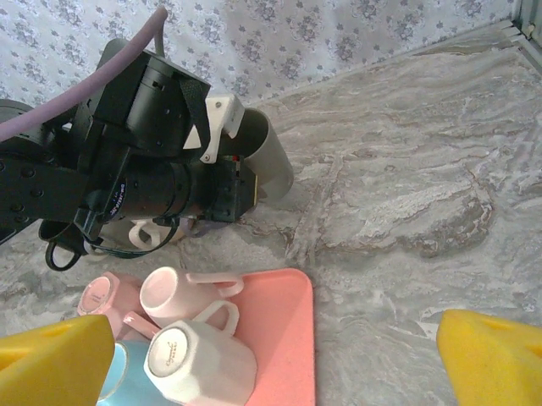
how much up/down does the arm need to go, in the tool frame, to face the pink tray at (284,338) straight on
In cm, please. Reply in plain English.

23.9 centimeters down relative to the gripper axis.

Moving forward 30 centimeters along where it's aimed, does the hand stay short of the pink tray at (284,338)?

no

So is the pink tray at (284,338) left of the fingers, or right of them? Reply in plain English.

right

